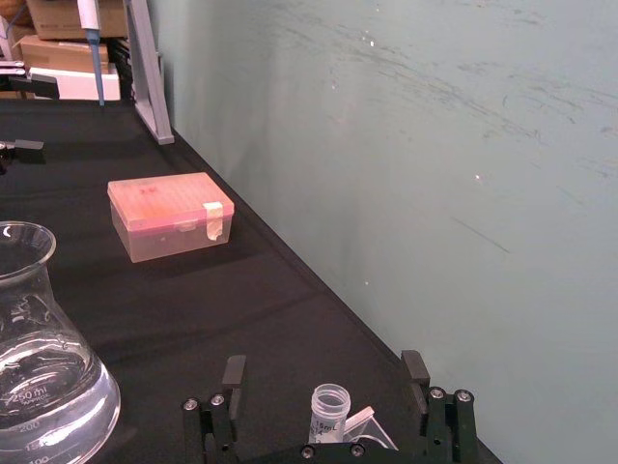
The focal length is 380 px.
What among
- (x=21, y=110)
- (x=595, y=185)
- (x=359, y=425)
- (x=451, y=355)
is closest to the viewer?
(x=359, y=425)

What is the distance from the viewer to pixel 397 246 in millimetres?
801

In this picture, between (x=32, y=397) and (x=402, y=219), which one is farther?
(x=402, y=219)

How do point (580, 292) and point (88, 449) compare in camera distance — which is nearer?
point (88, 449)

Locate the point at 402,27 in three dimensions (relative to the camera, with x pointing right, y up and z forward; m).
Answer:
(0.170, 0.370, 0.681)

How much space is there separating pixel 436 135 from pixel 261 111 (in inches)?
22.41

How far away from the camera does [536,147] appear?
55.2 centimetres

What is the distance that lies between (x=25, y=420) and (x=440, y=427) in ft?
0.694

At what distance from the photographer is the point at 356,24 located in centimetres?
75.5

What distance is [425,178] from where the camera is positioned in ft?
2.331

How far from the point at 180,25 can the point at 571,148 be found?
1336 mm

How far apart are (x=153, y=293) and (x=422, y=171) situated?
53.0 cm

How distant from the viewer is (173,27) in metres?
1.416

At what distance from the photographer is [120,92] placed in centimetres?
165.4

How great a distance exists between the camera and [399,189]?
0.764 meters

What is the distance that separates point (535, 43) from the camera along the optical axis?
0.524 metres

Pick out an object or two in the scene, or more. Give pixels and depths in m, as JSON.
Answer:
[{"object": "grey metal stand", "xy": [148, 72], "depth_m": 0.580}]

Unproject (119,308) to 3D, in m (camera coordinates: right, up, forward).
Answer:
(-0.174, -0.070, 0.350)
